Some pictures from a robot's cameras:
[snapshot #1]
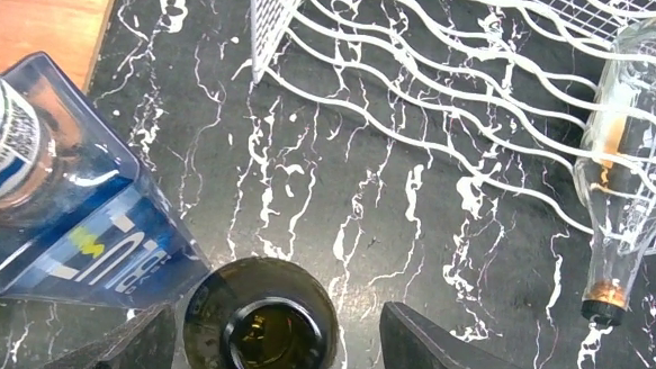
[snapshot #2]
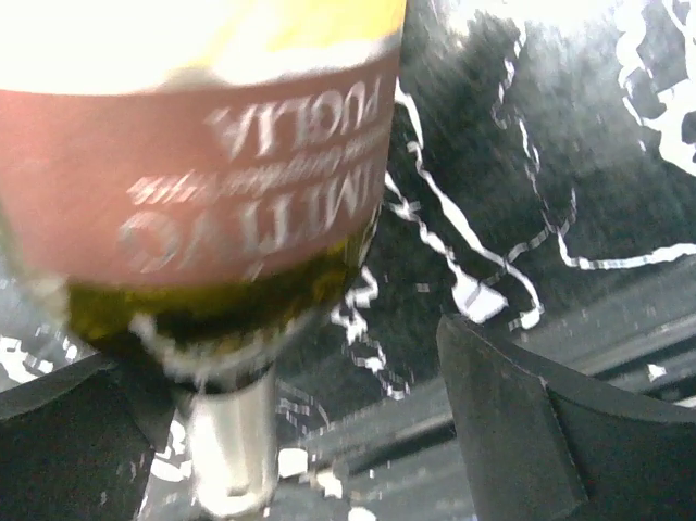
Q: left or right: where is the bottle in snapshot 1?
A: left
